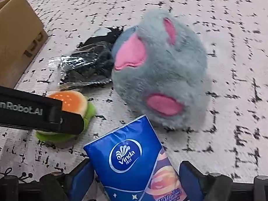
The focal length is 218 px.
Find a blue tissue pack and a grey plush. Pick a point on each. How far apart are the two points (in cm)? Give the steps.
Blue tissue pack: at (138, 170), depth ≈ 13.2 cm
Grey plush: at (161, 74), depth ≈ 15.2 cm
Gap in the image plane ≈ 6.5 cm
Depth gap = 15.2 - 13.2 = 2.0 cm
Straight-line distance = √(gap in the image plane² + depth gap²) = √(6.5² + 2.0²) = 6.8 cm
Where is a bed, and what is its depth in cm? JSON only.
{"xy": [262, 41], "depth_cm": 22.9}
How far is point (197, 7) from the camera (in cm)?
29.4
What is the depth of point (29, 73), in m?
0.284
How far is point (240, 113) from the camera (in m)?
0.187
